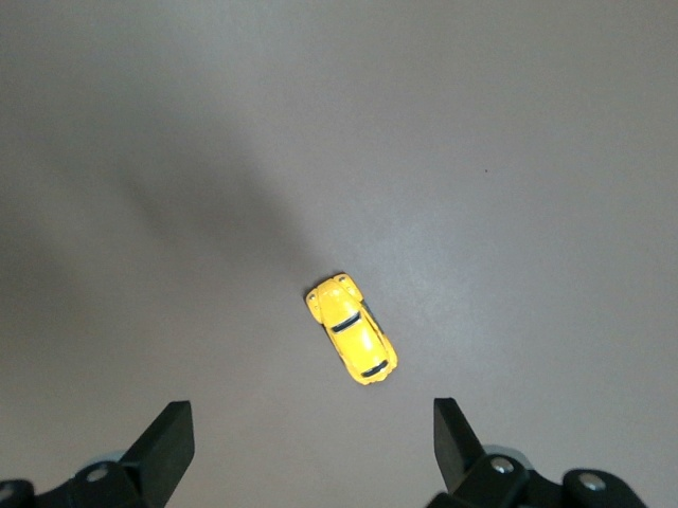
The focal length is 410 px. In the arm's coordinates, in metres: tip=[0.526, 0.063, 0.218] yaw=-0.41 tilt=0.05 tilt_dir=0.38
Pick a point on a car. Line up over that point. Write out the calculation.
Car: pixel (337, 306)
Going straight down, the gripper lands at: (319, 306)
Offset right in the image ≈ 0.015 m
Offset up in the image ≈ 0.001 m
Image right, in the arm's axes = (cos(yaw), sin(yaw)) = (cos(-0.41), sin(-0.41)) = (0.917, -0.399)
Image up, in the arm's axes = (-sin(yaw), cos(yaw)) = (0.399, 0.917)
Move = offset right × image right + offset up × image up = 0.015 × (0.917, -0.399) + 0.001 × (0.399, 0.917) = (0.014, -0.005) m
Target = tip + move = (0.526, 0.063) + (0.014, -0.005) = (0.540, 0.058) m
Length of the move = √(0.014² + (-0.005)²) = 0.015 m
Lined up before moving (within 0.02 m)? 0.015 < 0.02, so yes
